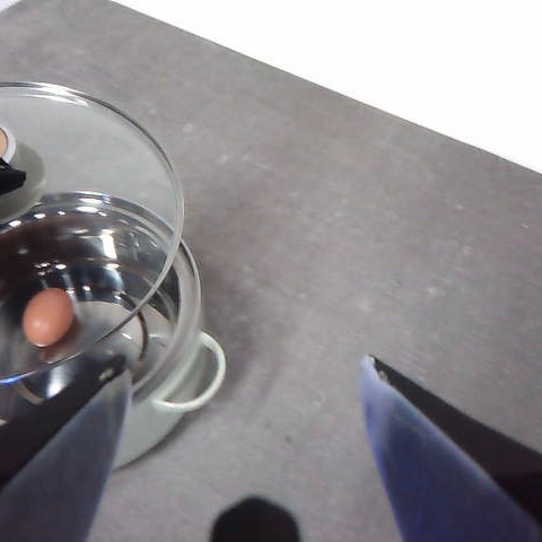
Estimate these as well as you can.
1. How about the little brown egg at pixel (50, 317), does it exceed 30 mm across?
Yes
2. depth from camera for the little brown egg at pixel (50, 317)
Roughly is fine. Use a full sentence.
Along the camera's viewing axis, the little brown egg at pixel (50, 317) is 46 cm out.
